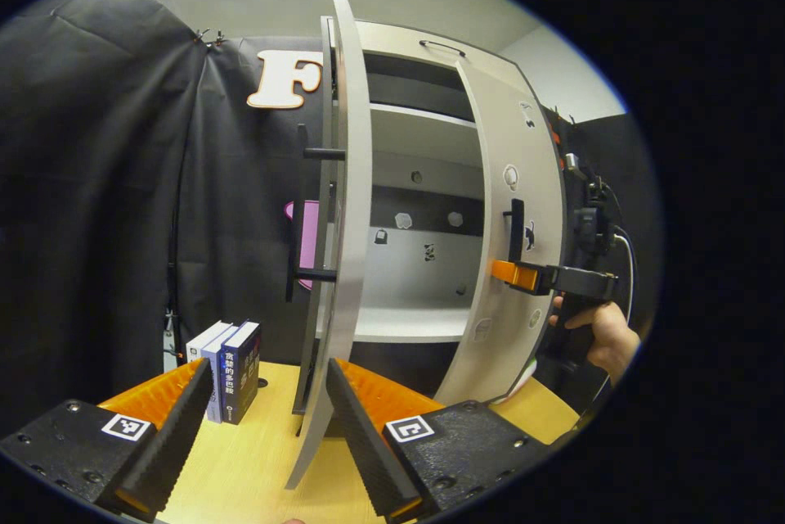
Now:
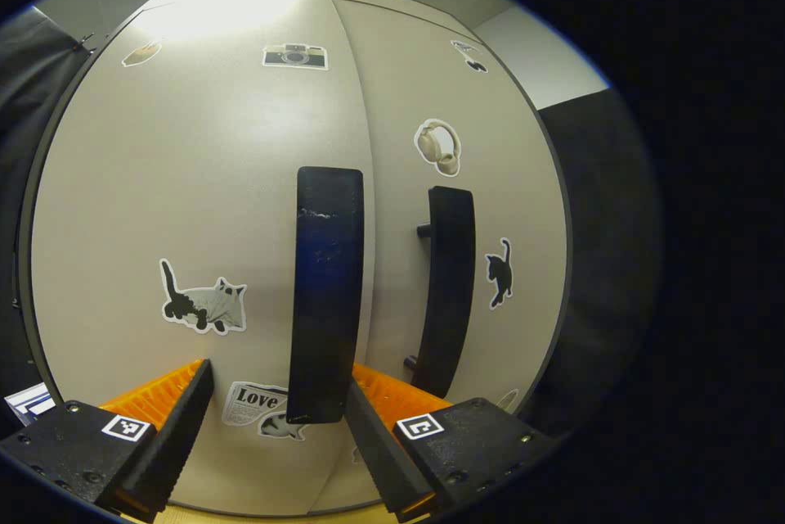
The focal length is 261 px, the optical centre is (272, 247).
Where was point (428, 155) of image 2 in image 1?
[507, 182]
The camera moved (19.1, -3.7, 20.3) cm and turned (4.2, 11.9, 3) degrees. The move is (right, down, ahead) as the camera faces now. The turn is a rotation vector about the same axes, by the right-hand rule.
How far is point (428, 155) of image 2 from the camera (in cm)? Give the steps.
In image 1: (507, 182)
Lens distortion: too large to triangulate
Estimated depth ≈ 15.2 cm
